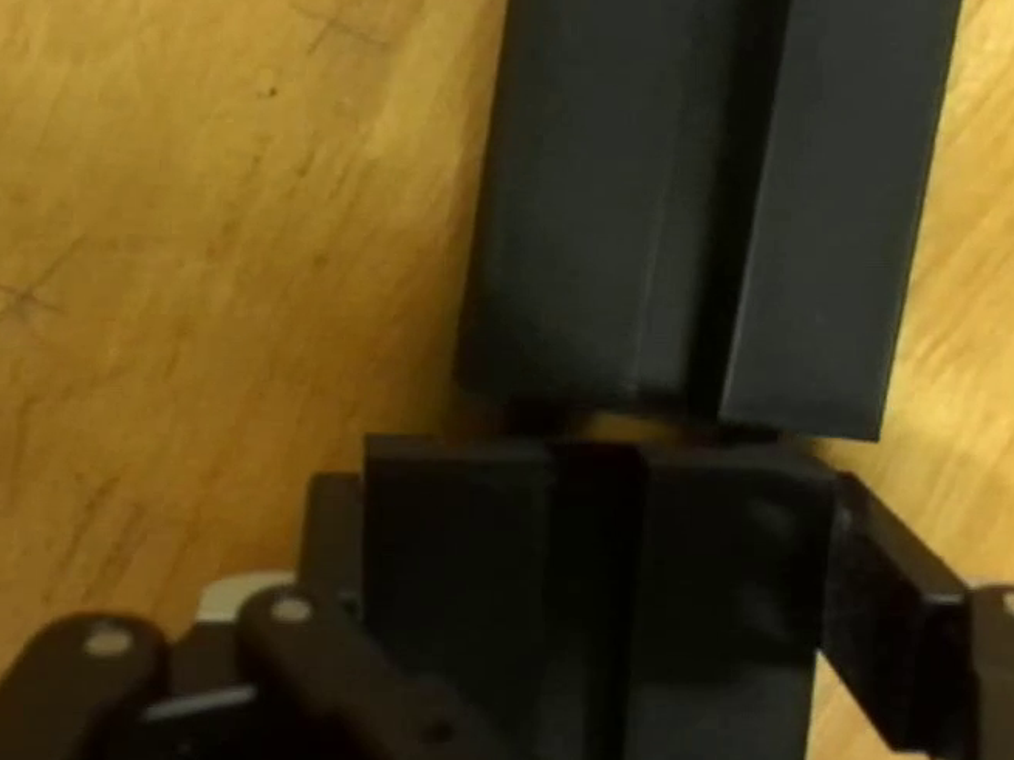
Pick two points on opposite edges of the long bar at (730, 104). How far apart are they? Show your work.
Actual span ≈ 6.7 cm
Endpoints: (499, 70), (936, 135)
Span in the image = sqrt((936 - 499)^2 + (135 - 70)^2) = 442 px
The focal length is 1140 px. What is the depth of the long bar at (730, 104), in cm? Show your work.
Depth = focal length * actual span / span in the image = 1140 * 6.7 / 442 = 17.3 cm
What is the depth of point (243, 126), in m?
0.170
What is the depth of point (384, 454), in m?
0.151
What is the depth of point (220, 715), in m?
0.113
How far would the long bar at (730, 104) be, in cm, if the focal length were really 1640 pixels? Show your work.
Depth = focal length * actual span / span in the image = 1640 * 6.7 / 442 = 24.9 cm
